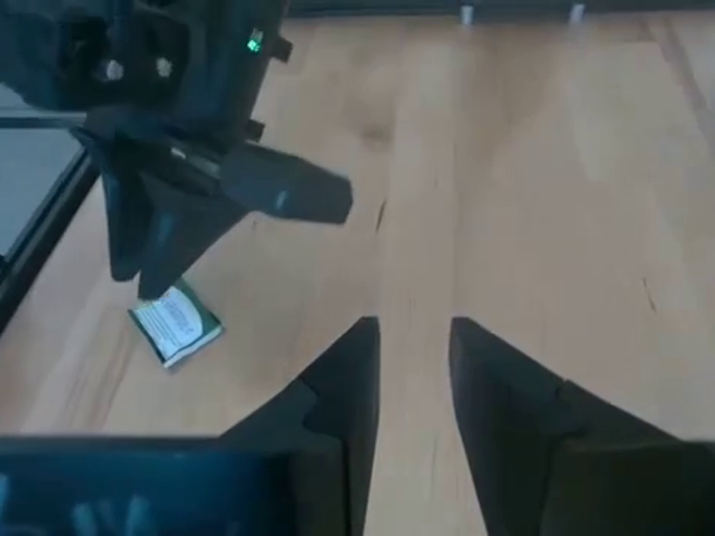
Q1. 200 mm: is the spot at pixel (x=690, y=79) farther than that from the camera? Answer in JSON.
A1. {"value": true}

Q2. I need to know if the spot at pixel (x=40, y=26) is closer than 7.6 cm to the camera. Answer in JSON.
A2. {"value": false}

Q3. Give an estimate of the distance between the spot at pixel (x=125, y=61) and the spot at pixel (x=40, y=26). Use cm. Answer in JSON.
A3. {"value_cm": 2.6}

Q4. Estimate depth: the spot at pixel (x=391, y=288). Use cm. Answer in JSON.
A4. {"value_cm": 29.8}

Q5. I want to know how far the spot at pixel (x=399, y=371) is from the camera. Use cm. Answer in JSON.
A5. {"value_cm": 26.4}

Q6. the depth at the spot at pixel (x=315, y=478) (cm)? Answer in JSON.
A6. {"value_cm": 4.4}

